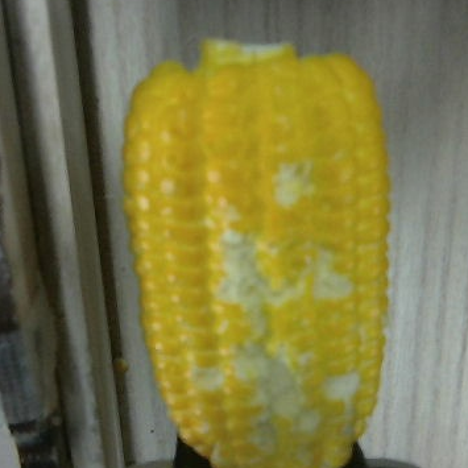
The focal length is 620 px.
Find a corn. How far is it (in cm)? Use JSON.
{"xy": [256, 156], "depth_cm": 10.2}
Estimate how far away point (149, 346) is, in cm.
11.9
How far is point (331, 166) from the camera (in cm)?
10.5
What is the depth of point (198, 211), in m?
0.105
